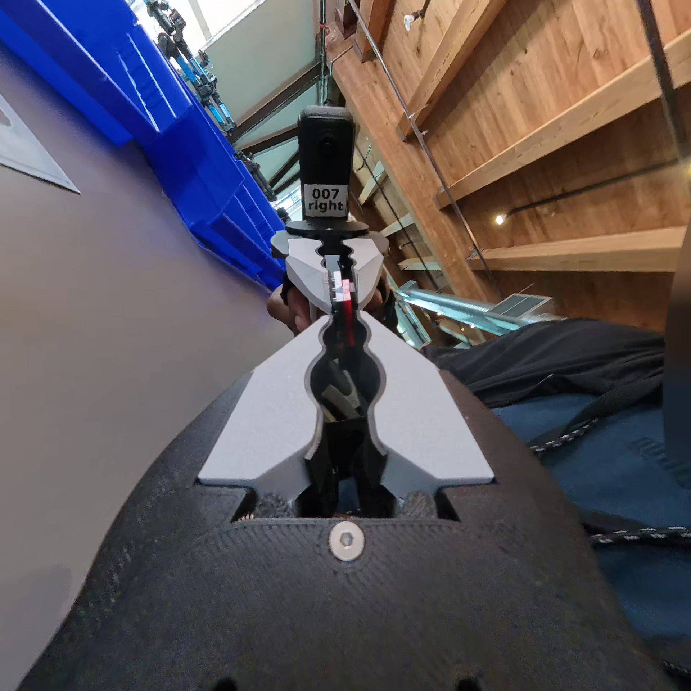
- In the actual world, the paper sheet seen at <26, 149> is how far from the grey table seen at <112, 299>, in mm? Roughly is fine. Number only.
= 124
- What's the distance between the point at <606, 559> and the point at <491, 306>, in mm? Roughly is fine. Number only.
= 4556
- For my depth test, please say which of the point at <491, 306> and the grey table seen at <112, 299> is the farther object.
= point at <491, 306>
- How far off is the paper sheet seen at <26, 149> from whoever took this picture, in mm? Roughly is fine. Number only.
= 197
